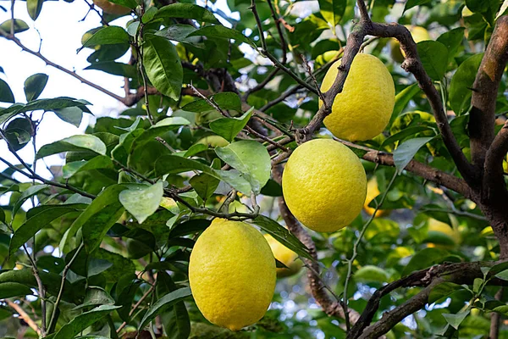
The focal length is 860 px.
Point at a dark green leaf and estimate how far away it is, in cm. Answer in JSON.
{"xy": [37, 225], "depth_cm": 80.2}
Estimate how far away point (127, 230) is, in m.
0.93
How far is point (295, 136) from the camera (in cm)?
77.4
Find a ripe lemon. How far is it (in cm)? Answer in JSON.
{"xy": [232, 274], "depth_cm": 72.6}
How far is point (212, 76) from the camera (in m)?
1.26
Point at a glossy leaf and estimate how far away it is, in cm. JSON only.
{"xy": [74, 146], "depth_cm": 72.8}
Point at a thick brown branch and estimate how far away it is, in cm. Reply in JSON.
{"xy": [488, 93], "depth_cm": 98.3}
